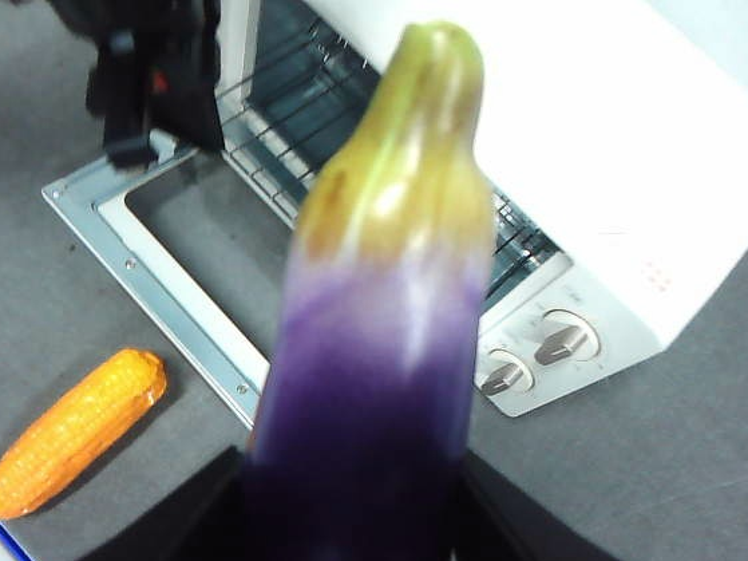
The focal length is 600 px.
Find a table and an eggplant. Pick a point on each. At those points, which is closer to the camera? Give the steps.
Table: pixel (11, 308), depth ≈ 44.1 cm
Eggplant: pixel (378, 336), depth ≈ 9.5 cm
Comparison: 9.5 < 44.1
Answer: eggplant
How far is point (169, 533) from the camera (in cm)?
8.6
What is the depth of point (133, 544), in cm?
8.4
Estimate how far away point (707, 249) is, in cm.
33.8
